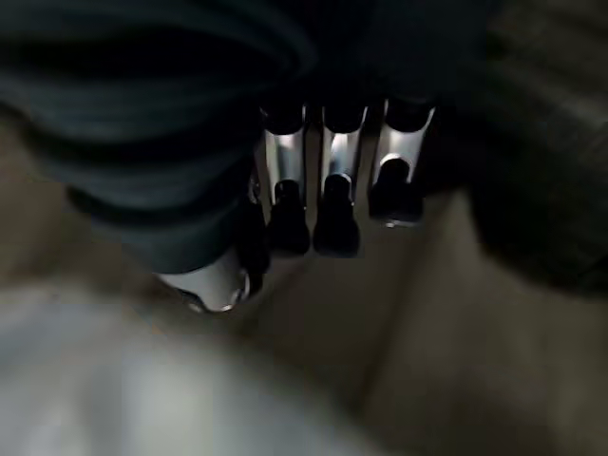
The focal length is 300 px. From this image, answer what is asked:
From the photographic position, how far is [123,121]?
0.203 ft

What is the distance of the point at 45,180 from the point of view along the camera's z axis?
18.7cm

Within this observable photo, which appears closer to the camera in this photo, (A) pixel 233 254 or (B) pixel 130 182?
(B) pixel 130 182

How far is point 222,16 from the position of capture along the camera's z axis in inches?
2.37

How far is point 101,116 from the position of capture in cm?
6.0

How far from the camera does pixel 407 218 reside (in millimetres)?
110

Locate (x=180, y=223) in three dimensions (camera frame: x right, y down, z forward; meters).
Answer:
(-0.031, -0.006, 0.084)

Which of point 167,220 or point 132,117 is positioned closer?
point 132,117

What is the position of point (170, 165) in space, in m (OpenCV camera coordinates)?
(-0.029, -0.019, 0.071)

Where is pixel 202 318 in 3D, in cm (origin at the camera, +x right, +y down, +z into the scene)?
(-4.9, 4.2, 16.5)

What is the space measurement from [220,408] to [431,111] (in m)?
0.158

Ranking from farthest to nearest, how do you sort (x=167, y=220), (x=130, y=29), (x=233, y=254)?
(x=233, y=254), (x=167, y=220), (x=130, y=29)

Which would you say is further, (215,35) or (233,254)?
(233,254)

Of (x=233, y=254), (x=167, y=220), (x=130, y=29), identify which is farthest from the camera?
(x=233, y=254)

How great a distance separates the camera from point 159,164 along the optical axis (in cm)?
7.0

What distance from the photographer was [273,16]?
0.217 feet

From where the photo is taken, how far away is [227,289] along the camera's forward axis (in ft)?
0.367

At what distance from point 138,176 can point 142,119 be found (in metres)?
0.013

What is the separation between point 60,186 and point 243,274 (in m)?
0.153

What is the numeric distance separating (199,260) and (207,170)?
0.033 meters

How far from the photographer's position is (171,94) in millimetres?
62
